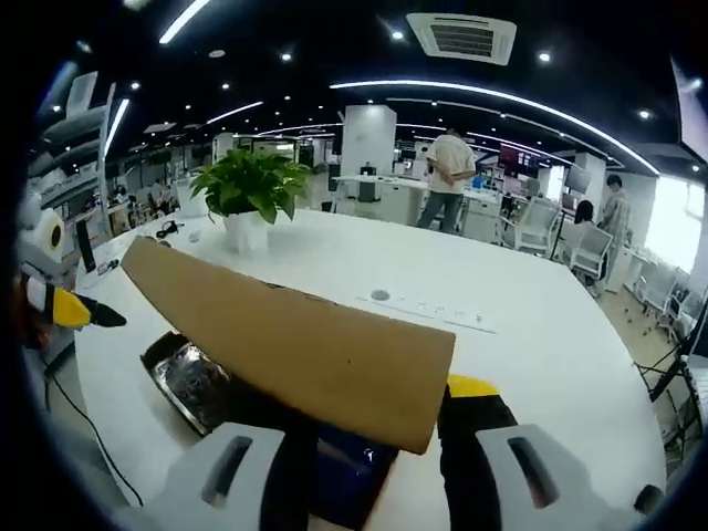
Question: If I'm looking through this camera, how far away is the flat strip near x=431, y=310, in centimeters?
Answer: Estimated at 45cm.

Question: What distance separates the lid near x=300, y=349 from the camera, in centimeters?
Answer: 7cm from the camera.

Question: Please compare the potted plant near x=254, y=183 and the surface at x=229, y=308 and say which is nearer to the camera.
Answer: The surface at x=229, y=308 is nearer the lens.

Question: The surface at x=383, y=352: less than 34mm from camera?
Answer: No

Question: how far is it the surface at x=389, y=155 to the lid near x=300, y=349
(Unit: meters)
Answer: Close to 5.88m.

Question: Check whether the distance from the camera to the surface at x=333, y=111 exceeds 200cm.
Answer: Yes

